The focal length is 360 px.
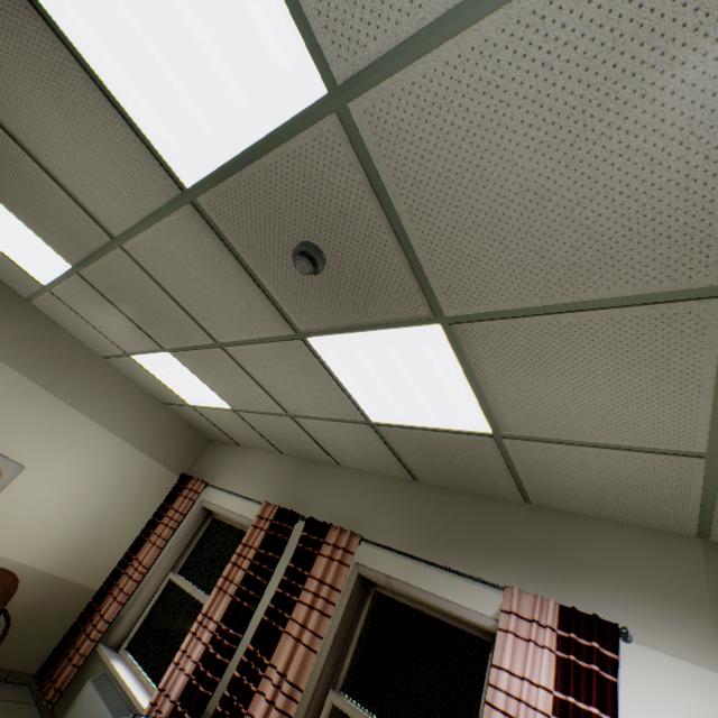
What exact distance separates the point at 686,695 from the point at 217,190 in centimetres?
350

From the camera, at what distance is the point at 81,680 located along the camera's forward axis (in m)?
3.83

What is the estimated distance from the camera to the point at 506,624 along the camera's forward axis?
230 centimetres

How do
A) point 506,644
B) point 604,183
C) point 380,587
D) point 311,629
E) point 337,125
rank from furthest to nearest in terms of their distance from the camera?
point 380,587 > point 311,629 > point 506,644 > point 337,125 > point 604,183

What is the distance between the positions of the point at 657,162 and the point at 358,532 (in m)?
3.40

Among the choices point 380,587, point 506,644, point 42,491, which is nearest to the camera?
point 506,644

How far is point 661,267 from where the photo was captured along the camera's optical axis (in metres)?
1.17

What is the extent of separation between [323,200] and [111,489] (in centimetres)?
520

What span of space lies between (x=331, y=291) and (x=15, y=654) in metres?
5.68

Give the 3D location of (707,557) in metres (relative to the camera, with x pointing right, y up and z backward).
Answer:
(2.12, -1.20, -2.18)

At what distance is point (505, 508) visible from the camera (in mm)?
2941

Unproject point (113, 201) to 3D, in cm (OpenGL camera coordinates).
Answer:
(-144, 92, -211)

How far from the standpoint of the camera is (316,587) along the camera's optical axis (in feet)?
10.1

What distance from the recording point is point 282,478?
4461 millimetres

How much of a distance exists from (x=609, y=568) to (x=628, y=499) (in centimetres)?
52

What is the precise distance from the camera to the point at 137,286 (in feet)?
9.22

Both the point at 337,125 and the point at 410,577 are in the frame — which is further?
the point at 410,577

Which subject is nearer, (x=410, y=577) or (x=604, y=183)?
(x=604, y=183)

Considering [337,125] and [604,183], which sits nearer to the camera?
[604,183]

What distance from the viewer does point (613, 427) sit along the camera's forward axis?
1.82 metres

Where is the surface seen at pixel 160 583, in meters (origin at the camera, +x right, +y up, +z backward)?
(-2.40, -2.73, -4.36)

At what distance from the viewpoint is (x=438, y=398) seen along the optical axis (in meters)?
2.27

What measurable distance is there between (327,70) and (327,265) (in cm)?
79
